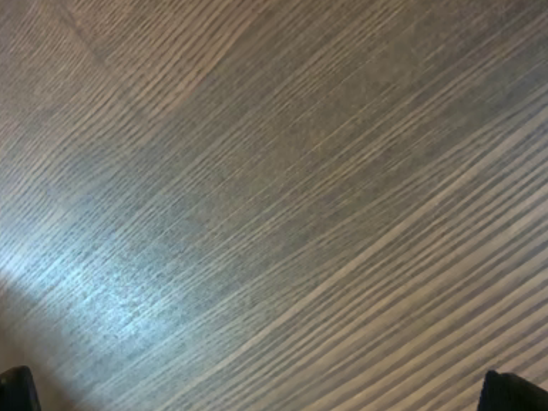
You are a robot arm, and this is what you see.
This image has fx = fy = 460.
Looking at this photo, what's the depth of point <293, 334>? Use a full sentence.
From the lens, point <293, 334> is about 0.248 metres away.

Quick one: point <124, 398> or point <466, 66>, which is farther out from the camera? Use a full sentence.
Between point <466, 66> and point <124, 398>, the more distant from the lens is point <124, 398>.

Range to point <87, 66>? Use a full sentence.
In this image, the depth of point <87, 66> is roughly 0.251 metres.

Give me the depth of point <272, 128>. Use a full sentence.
Point <272, 128> appears at a camera distance of 0.234 metres.

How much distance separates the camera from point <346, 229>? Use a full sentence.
Point <346, 229> sits 0.234 metres from the camera.

